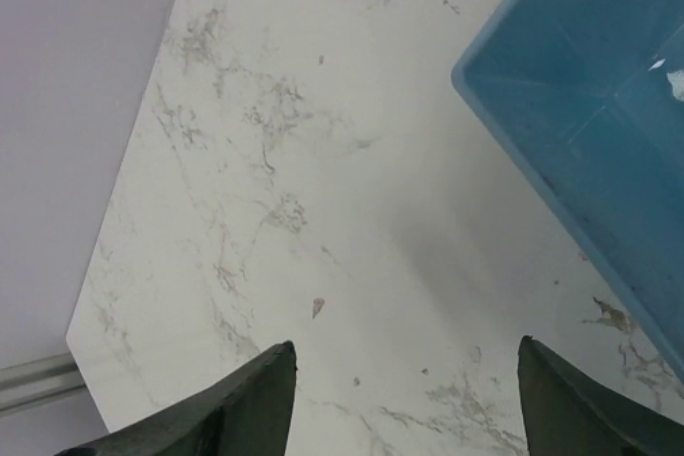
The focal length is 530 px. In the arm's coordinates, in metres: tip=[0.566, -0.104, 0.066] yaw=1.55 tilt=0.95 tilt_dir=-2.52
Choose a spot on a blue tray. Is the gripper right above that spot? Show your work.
Blue tray: pixel (657, 95)
Where the gripper would land: (491, 323)
Offset right in the picture ≈ 0.051 m
Offset up in the picture ≈ 0.069 m
Picture right, in the arm's axes = (cos(yaw), sin(yaw)) = (cos(1.55), sin(1.55)) = (0.021, 1.000)
Picture up, in the arm's axes = (-sin(yaw), cos(yaw)) = (-1.000, 0.021)
Move = offset right × picture right + offset up × picture up = 0.051 × (0.021, 1.000) + 0.069 × (-1.000, 0.021) = (-0.068, 0.052) m
Target = tip + move = (0.566, -0.104) + (-0.068, 0.052) = (0.498, -0.052) m
Length of the move = √((-0.068)² + 0.052²) = 0.086 m
Lined up (within 0.02 m)? 0.086 ≥ 0.02, so no
